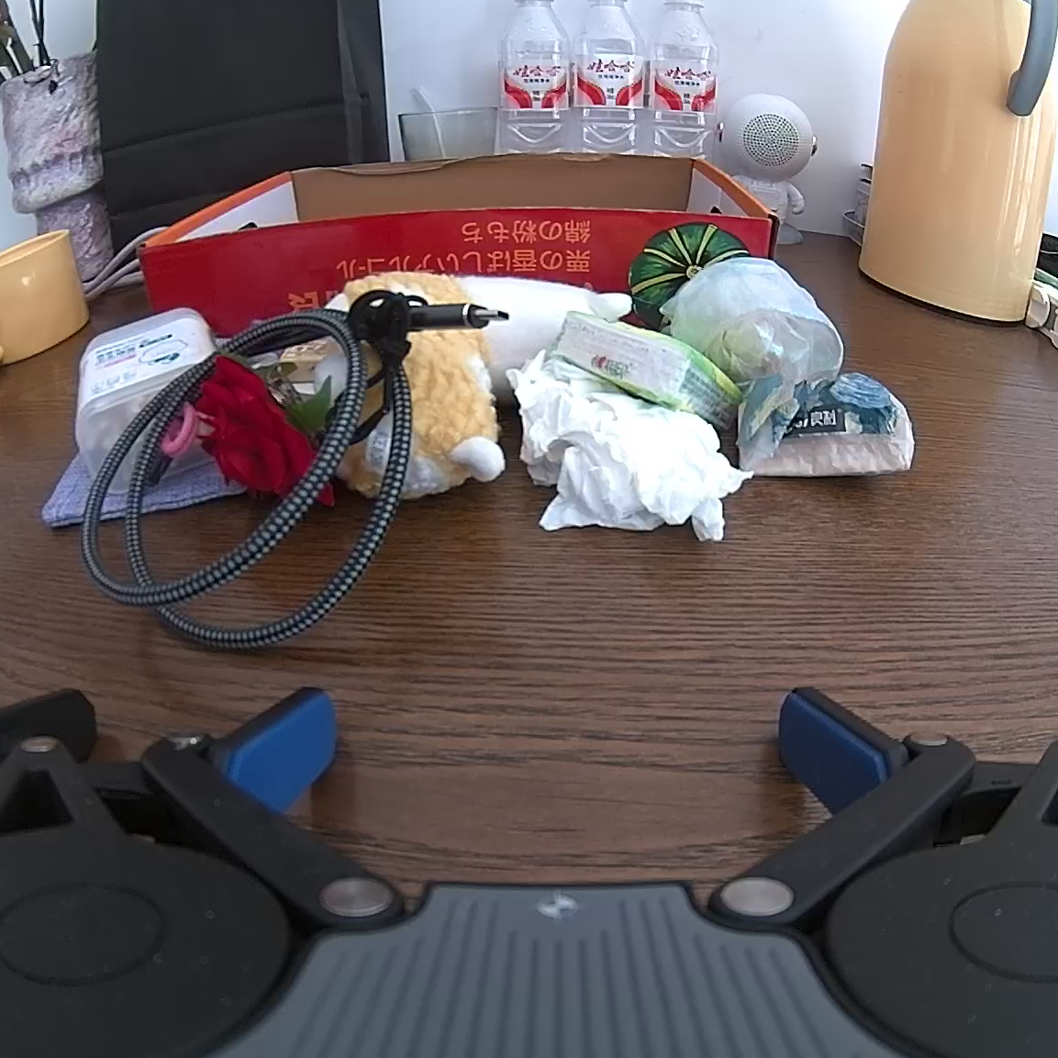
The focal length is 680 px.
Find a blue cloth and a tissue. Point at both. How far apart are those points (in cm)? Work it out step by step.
Blue cloth: at (197, 484), depth ~ 23.0 cm
Tissue: at (620, 460), depth ~ 20.9 cm
Difference in the image plane ~ 15.4 cm
Depth difference = 23.0 - 20.9 = 2.1 cm
Total distance = sqrt(difference in the image plane**2 + depth difference**2) = sqrt(15.4**2 + 2.1**2) = 15.5 cm
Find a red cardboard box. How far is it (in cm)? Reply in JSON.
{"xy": [273, 249], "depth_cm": 29.3}
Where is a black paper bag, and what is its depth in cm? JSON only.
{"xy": [243, 41], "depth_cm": 40.2}
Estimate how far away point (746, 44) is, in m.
0.486
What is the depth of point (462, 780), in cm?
14.6
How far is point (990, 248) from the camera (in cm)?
37.5
